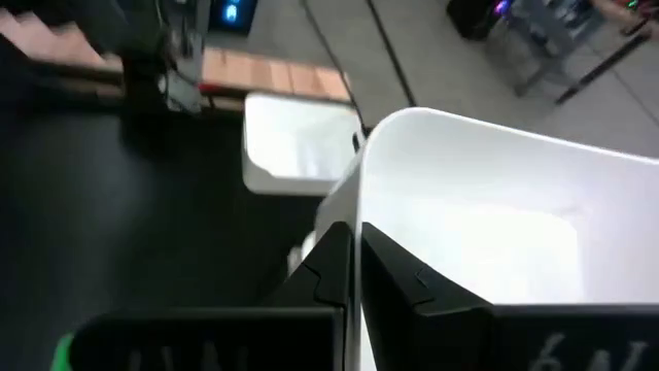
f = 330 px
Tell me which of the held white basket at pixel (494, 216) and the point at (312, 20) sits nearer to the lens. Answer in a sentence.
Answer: Checking the held white basket at pixel (494, 216) against the point at (312, 20), the one with less depth is the held white basket at pixel (494, 216).
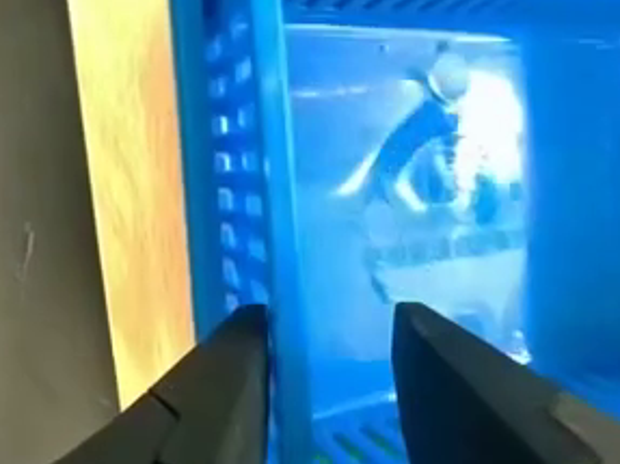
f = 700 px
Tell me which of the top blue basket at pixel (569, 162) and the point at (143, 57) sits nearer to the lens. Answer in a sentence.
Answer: Checking the top blue basket at pixel (569, 162) against the point at (143, 57), the one with less depth is the point at (143, 57).
